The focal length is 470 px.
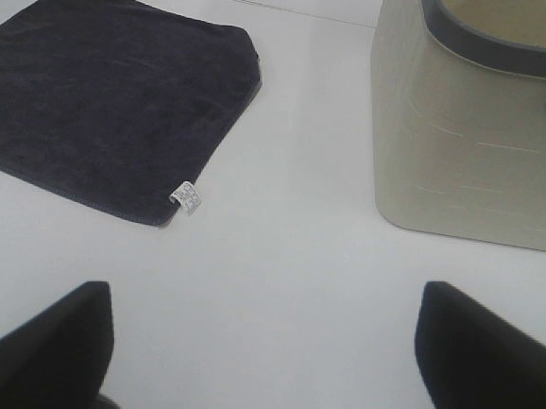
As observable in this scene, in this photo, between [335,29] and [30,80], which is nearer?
[30,80]

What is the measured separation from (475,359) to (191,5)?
64.6 cm

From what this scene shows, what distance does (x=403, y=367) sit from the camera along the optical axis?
0.371 metres

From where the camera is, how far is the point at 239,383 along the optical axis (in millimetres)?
347

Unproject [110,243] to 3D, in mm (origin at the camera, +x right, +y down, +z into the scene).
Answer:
(-139, 33, 403)

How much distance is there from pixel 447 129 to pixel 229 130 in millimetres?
237

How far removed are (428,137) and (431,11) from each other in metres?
0.093

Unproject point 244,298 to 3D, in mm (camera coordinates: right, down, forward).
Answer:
(-24, 77, 390)

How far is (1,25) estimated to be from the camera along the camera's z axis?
0.547 metres

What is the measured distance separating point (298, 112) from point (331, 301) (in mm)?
236

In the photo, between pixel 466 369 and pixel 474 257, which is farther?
pixel 474 257

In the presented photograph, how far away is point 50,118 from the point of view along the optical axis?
1.551ft

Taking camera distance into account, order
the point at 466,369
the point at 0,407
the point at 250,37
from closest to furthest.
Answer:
the point at 0,407 < the point at 466,369 < the point at 250,37

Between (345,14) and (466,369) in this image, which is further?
(345,14)

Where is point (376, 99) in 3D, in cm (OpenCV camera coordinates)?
(11.6, -11.7, 52.9)

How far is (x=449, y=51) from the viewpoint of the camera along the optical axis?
308mm

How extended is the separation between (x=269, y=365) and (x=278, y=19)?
482mm

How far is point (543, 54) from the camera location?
0.939ft

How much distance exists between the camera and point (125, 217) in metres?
0.423

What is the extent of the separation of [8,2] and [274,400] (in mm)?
563

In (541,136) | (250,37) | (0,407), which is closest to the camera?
(0,407)

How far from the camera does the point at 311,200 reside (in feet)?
1.517

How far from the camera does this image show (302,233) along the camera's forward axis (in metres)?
0.437
